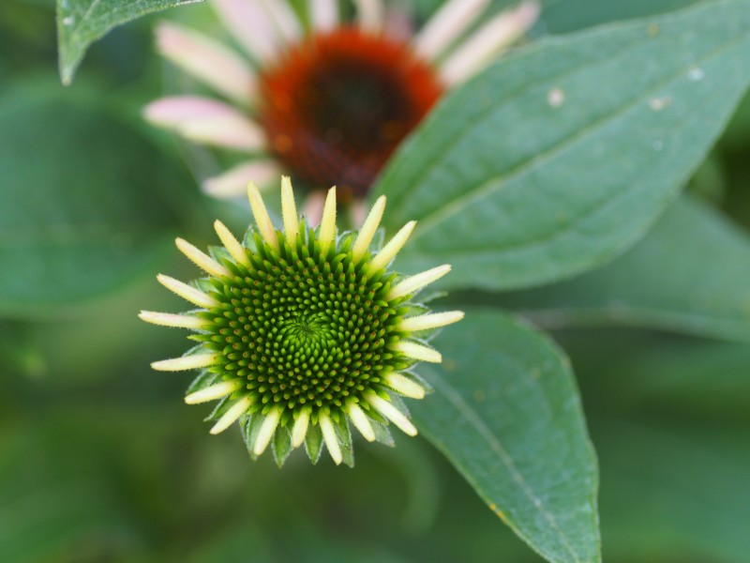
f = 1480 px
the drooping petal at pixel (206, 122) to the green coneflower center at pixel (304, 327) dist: 0.062 m
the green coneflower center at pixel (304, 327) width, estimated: 0.025 m
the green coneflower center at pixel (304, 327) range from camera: 0.184 m
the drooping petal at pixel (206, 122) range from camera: 0.235 m
